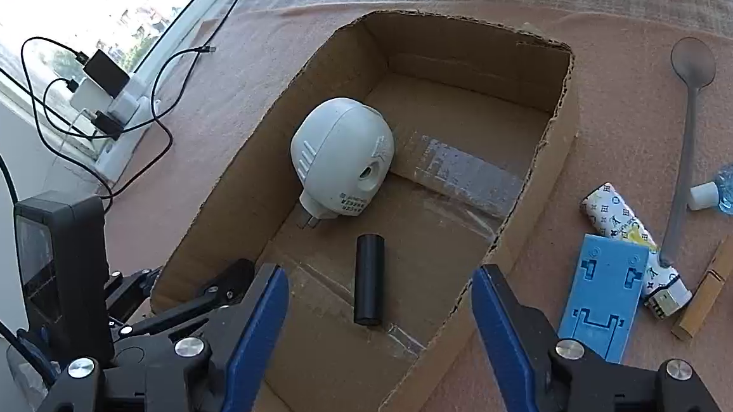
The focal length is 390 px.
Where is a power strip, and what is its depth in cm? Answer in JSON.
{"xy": [116, 157], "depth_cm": 43.2}
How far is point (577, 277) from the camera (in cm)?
17.1
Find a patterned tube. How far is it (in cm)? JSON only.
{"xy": [626, 231], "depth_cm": 17.2}
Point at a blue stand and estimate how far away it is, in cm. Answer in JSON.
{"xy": [601, 301], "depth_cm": 16.1}
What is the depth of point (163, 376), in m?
0.063
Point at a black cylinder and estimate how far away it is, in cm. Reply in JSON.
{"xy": [368, 279], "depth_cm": 21.3}
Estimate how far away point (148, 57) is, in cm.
52.9
